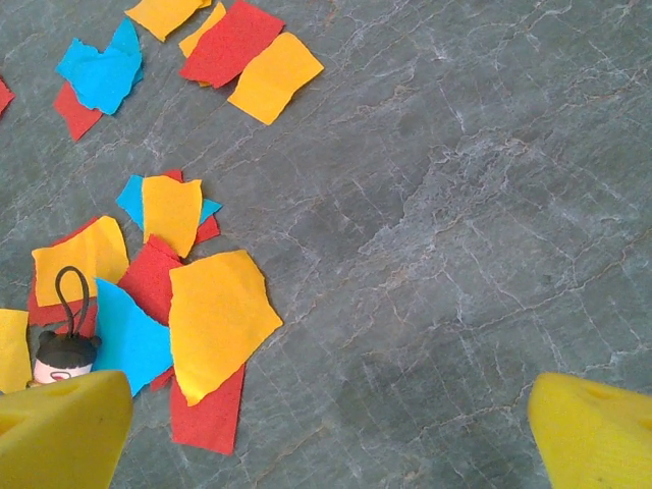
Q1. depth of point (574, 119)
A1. 7 inches

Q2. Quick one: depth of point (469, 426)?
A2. 7 inches

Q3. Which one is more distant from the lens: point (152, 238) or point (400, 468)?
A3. Point (152, 238)

